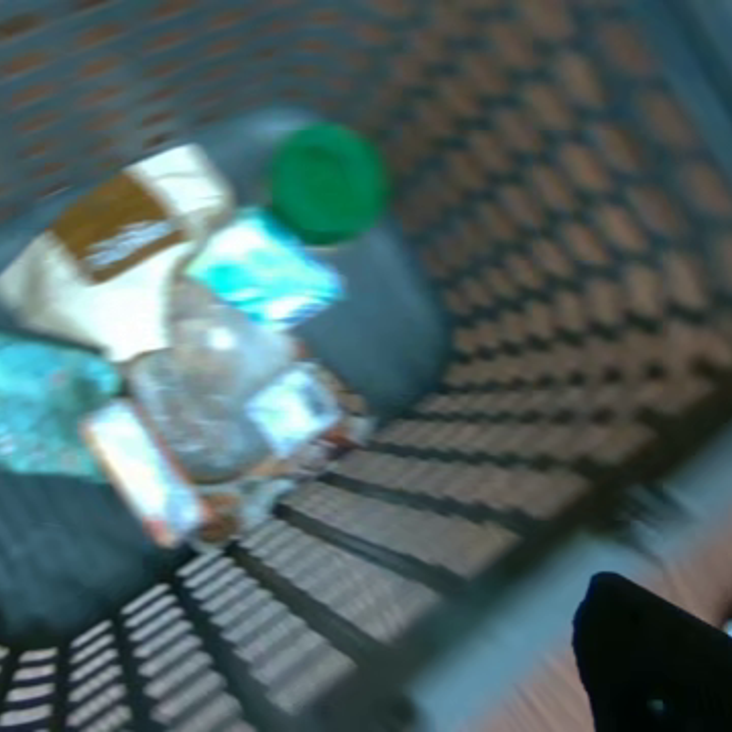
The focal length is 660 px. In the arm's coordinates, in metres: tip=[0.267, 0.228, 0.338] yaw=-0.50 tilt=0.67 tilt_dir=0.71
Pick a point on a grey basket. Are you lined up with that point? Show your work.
Grey basket: at (613, 328)
Spot straight below the gripper: (135, 513)
Error right in the picture ≈ 0.226 m
Error up in the picture ≈ 0.094 m
Picture right, in the arm's axes = (cos(yaw), sin(yaw)) = (cos(-0.50), sin(-0.50)) = (0.878, -0.479)
Picture up, in the arm's axes = (-sin(yaw), cos(yaw)) = (0.479, 0.878)
Move = error right * picture right + error up * picture up = 0.226 * (0.878, -0.479) + 0.094 * (0.479, 0.878) = (0.243, -0.026) m
Target = tip + move = (0.267, 0.228) + (0.243, -0.026) = (0.510, 0.202) m
Length of the move = sqrt(0.243^2 + (-0.026)^2) = 0.244 m
Lined up (within 0.02 m)? 0.244 >= 0.02, so no
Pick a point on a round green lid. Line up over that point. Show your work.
Round green lid: at (324, 171)
Spot straight below the gripper: (135, 513)
Error right in the picture ≈ 0.096 m
Error up in the picture ≈ 0.191 m
Picture right, in the arm's axes = (cos(yaw), sin(yaw)) = (cos(-0.50), sin(-0.50)) = (0.878, -0.479)
Picture up, in the arm's axes = (-sin(yaw), cos(yaw)) = (0.479, 0.878)
Move = error right * picture right + error up * picture up = 0.096 * (0.878, -0.479) + 0.191 * (0.479, 0.878) = (0.176, 0.122) m
Target = tip + move = (0.267, 0.228) + (0.176, 0.122) = (0.443, 0.350) m
Length of the move = sqrt(0.176^2 + 0.122^2) = 0.214 m
Lined up before the move (within 0.02 m)? 0.214 >= 0.02, so no
